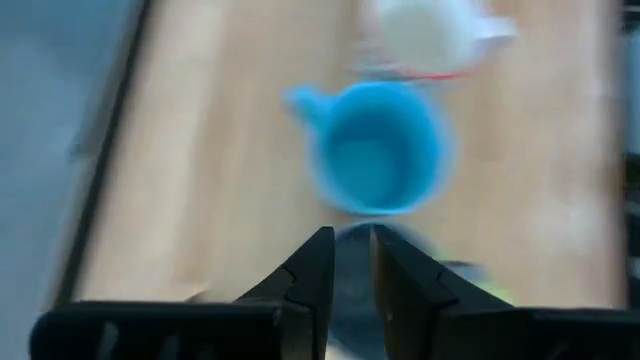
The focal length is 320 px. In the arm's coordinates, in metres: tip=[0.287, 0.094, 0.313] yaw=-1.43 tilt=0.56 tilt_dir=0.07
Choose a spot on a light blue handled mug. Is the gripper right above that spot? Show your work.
Light blue handled mug: at (381, 144)
Where the gripper would land: (321, 250)
Offset right in the image: about 0.048 m
Offset up in the image: about 0.090 m
Image right, in the arm's axes = (cos(yaw), sin(yaw)) = (cos(-1.43), sin(-1.43)) = (0.140, -0.990)
Image up, in the arm's axes = (-sin(yaw), cos(yaw)) = (0.990, 0.140)
Move = offset right * image right + offset up * image up = 0.048 * (0.140, -0.990) + 0.090 * (0.990, 0.140) = (0.096, -0.035) m
Target = tip + move = (0.287, 0.094) + (0.096, -0.035) = (0.383, 0.059) m
Length of the move = sqrt(0.096^2 + (-0.035)^2) = 0.102 m
Lined up (within 0.02 m)? 0.102 >= 0.02, so no
